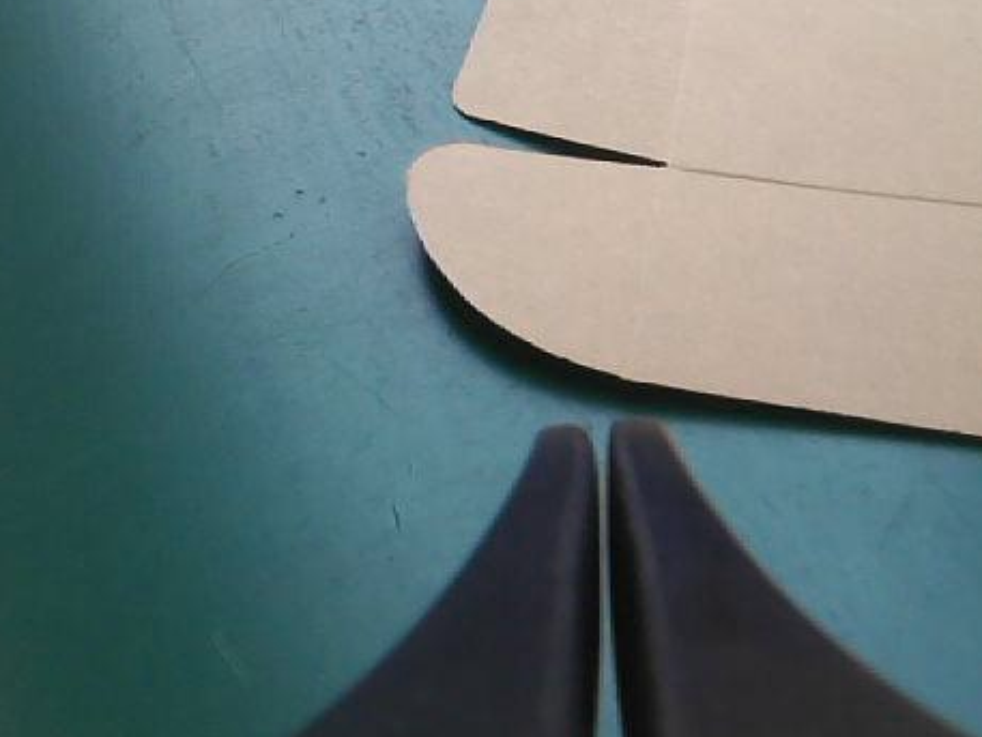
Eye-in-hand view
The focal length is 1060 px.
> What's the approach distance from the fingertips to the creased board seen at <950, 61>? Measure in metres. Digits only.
0.356
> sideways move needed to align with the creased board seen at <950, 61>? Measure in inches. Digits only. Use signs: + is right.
6.2
